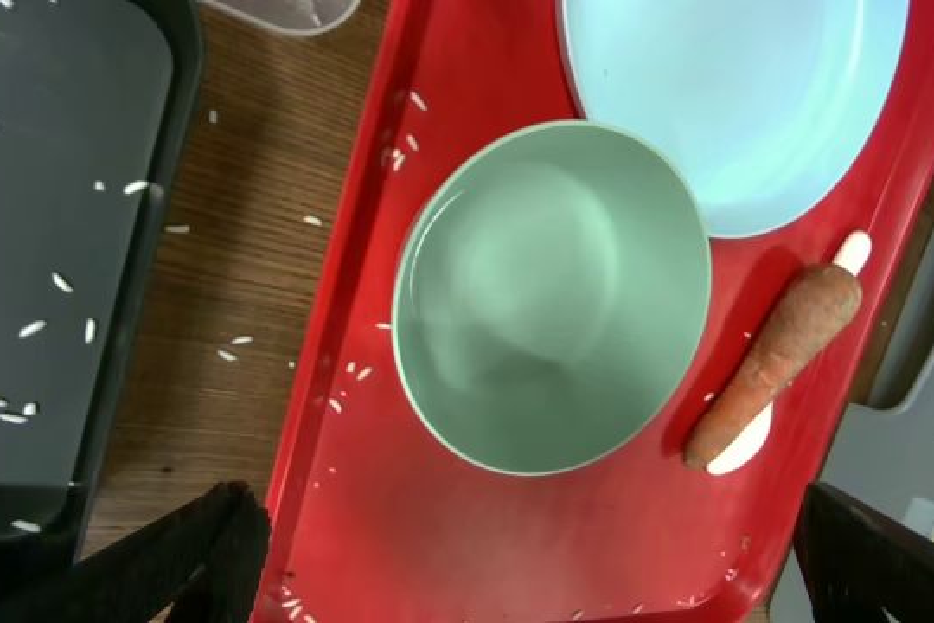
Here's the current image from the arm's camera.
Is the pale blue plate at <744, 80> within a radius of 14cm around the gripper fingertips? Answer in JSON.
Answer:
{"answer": false}
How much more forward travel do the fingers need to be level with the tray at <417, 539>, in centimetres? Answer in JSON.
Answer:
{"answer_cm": 10.1}
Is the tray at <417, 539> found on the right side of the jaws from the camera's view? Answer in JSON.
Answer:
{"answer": false}
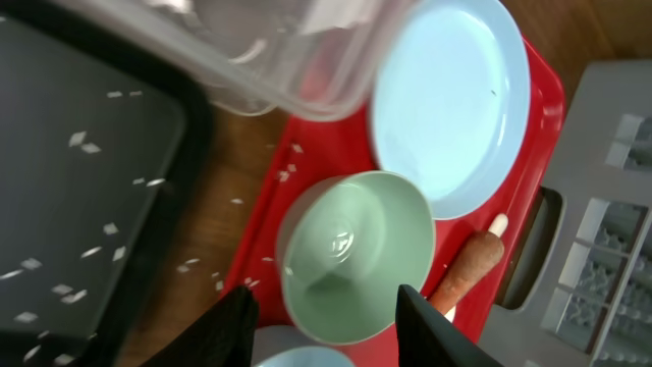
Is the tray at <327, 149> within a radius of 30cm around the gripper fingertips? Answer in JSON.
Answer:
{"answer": true}
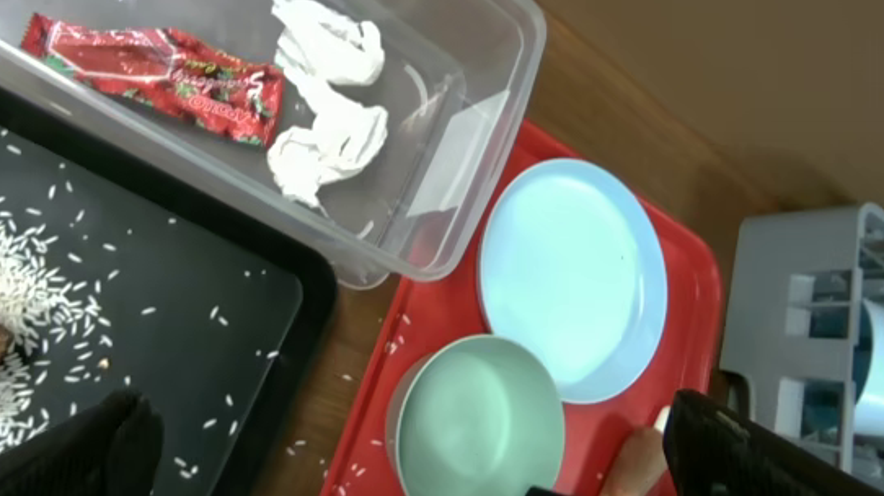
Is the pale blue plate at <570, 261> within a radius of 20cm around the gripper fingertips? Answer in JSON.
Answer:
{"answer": false}
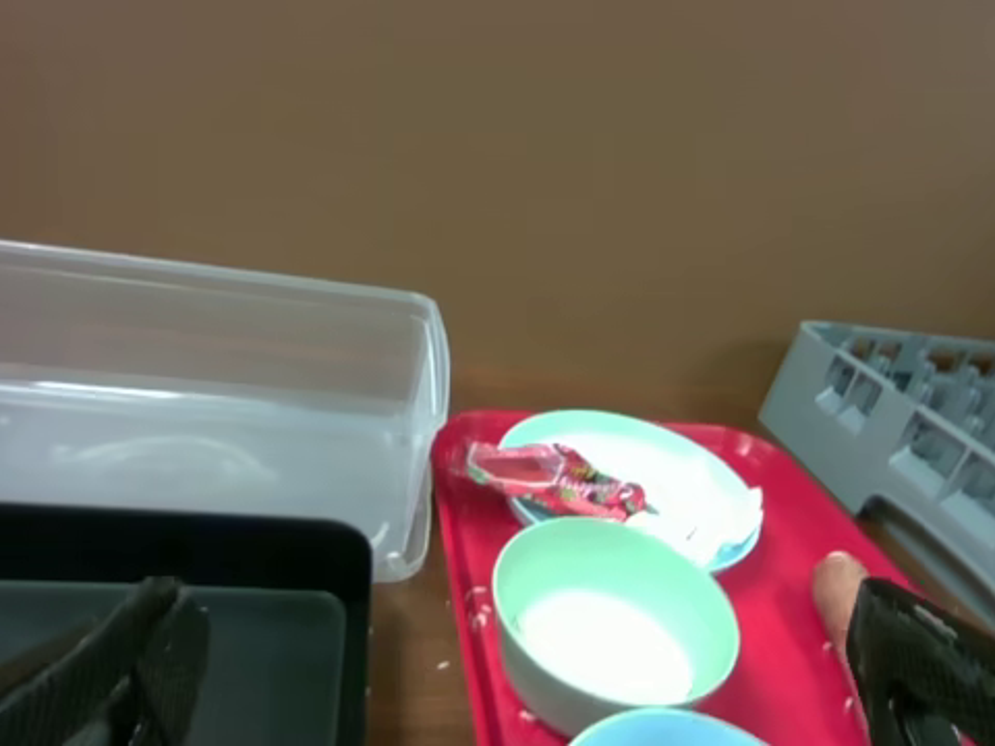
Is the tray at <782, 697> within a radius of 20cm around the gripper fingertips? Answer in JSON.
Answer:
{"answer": false}
